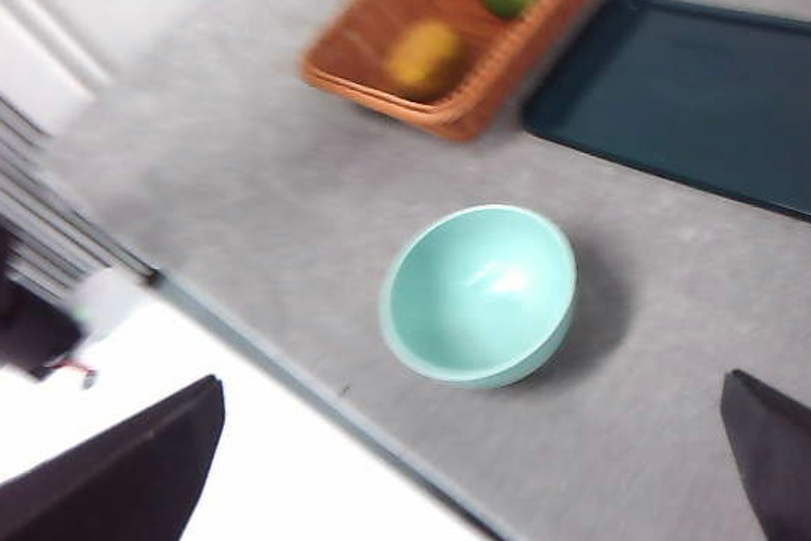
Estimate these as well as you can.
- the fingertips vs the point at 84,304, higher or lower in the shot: lower
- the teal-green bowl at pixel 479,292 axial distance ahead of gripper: 298 mm
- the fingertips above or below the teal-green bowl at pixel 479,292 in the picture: below
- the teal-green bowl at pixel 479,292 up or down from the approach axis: down
